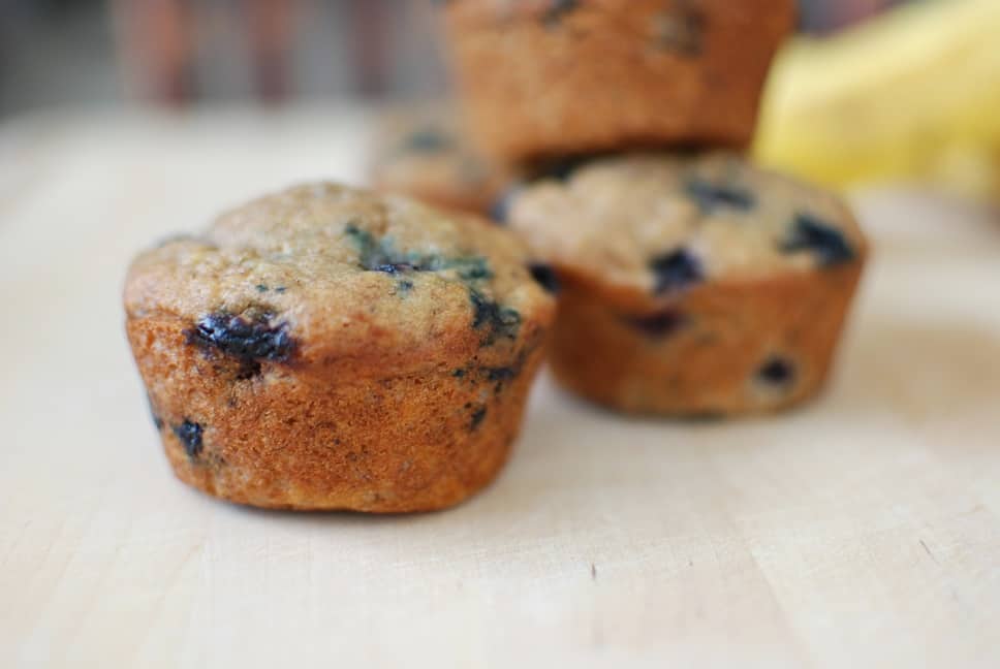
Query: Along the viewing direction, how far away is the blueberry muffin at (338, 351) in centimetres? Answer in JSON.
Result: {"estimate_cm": 22}
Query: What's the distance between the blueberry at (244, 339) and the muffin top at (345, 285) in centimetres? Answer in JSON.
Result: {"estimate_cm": 2}
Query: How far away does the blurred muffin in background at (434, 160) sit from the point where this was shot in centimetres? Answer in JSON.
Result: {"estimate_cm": 36}
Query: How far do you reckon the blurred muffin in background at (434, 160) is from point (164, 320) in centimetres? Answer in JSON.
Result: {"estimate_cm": 14}
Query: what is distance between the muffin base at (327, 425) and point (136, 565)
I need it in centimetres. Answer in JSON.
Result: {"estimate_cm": 4}
